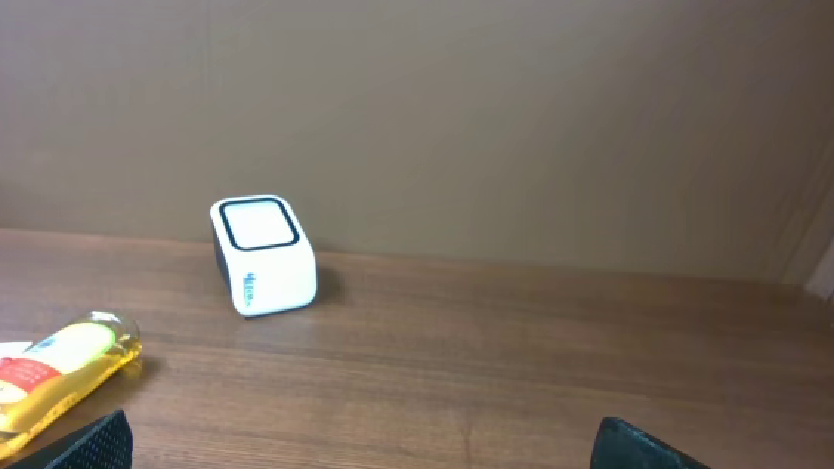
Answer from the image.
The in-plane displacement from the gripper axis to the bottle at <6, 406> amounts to 22.7 centimetres left and 13.6 centimetres down.
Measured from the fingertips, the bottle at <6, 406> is 31.2 centimetres away.
